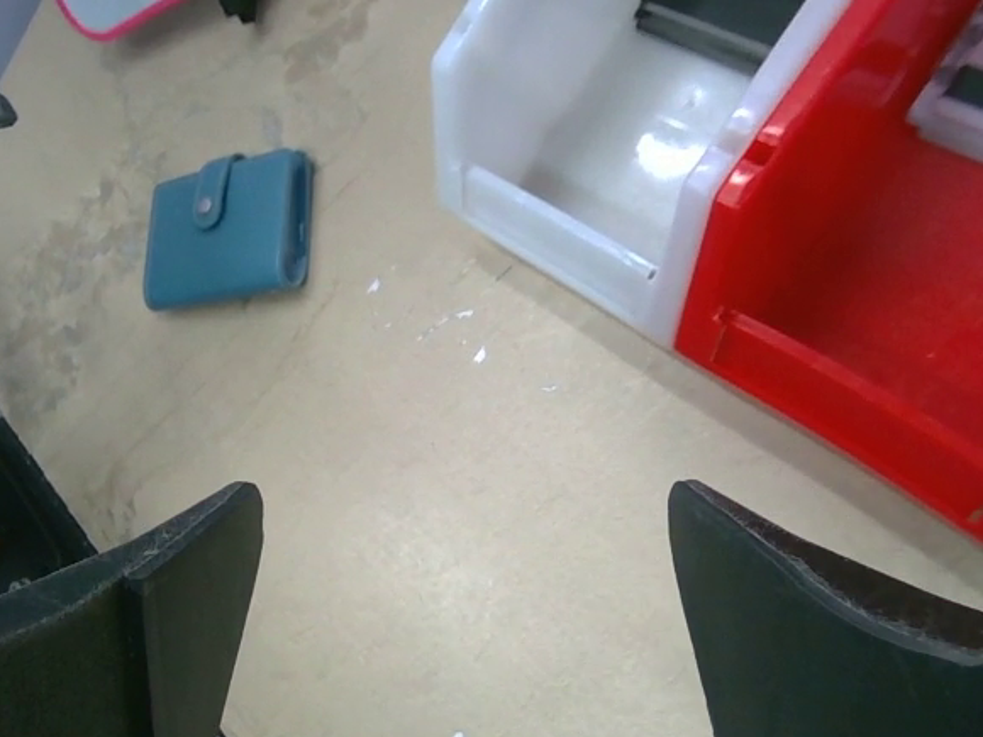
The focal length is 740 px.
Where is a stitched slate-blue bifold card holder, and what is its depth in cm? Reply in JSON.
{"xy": [231, 219], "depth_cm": 38.7}
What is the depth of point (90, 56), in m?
0.501
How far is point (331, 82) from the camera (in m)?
0.395
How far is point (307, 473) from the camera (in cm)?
36.6
